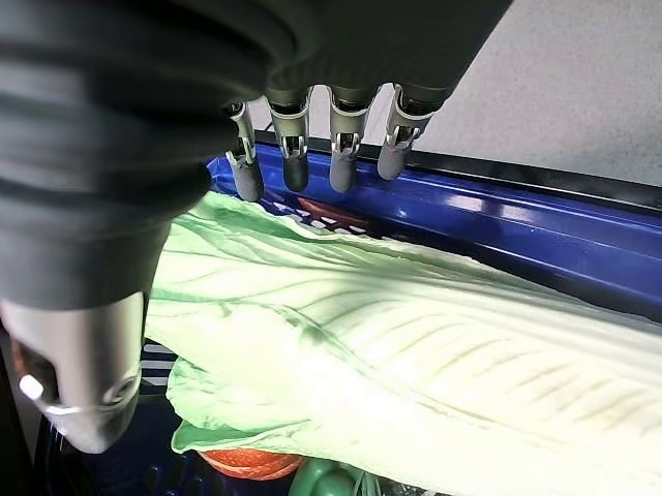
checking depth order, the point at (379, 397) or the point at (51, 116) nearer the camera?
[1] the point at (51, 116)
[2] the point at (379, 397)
[1] the point at (51, 116)
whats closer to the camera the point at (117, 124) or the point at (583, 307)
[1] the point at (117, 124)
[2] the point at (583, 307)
[1] the point at (117, 124)
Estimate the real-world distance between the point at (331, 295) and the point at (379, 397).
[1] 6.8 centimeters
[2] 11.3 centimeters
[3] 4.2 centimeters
[3] 4.2 centimeters
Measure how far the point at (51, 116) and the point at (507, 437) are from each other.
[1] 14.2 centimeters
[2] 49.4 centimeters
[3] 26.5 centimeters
[1] 14.2 centimeters
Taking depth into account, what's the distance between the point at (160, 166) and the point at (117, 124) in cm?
0.9 centimeters
